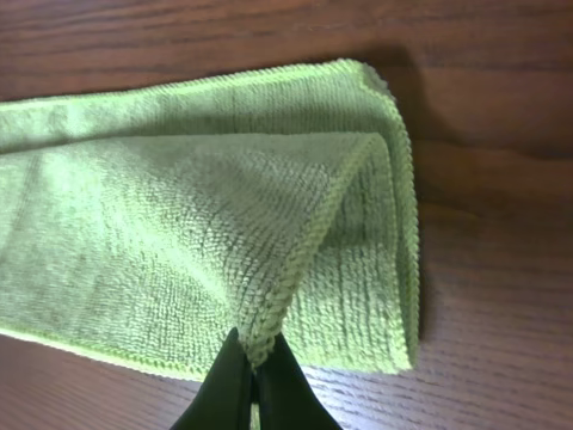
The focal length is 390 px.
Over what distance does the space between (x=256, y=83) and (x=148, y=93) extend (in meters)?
0.056

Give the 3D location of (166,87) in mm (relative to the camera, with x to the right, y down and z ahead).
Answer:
(-55, -58, 173)

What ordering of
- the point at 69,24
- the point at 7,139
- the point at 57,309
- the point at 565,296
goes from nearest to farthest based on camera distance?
the point at 565,296
the point at 57,309
the point at 69,24
the point at 7,139

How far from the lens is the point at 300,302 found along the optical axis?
0.145 m

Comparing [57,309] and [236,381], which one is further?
[57,309]

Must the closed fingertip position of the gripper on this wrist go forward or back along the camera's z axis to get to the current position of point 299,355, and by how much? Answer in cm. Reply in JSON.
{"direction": "forward", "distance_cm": 5.2}

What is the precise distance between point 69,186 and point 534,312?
19.3 cm

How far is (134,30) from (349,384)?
0.183m

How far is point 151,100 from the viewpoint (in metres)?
0.177

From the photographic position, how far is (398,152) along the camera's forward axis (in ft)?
0.453

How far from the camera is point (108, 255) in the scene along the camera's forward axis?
16.7 centimetres

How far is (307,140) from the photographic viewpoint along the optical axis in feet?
0.457

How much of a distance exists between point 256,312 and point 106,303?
108 millimetres

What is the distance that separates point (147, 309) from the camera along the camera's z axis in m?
0.156

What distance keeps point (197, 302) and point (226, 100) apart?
0.277 ft

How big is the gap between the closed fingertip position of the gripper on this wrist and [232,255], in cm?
2.5

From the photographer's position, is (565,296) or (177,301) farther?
(177,301)

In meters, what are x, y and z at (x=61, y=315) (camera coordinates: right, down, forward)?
(-0.105, 0.047, 0.170)

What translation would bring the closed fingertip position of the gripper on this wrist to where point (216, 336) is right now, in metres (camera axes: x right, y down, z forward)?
(-0.017, 0.010, 0.047)

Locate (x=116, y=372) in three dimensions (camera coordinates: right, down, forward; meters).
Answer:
(-0.088, 0.081, 0.191)

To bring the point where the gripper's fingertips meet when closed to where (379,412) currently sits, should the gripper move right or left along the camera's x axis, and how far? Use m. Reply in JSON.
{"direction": "right", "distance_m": 0.043}

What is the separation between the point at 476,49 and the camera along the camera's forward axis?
0.424 ft

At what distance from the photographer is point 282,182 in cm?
12.0

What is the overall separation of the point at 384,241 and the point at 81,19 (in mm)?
187

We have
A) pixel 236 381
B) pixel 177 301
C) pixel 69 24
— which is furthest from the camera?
pixel 69 24

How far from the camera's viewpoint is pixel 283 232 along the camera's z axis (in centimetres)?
10.4

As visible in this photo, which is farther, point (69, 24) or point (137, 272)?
point (69, 24)
